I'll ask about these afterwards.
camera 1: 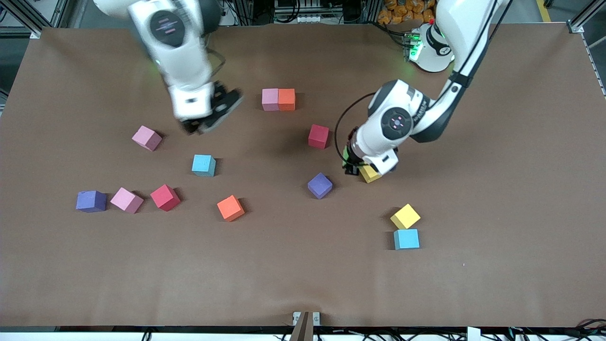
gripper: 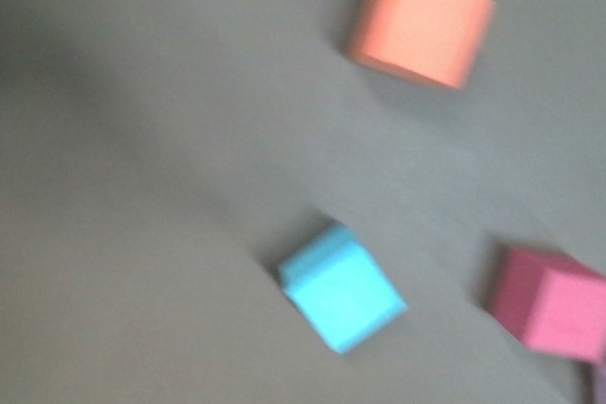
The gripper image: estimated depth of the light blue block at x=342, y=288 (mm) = 386
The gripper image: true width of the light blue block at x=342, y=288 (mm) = 63
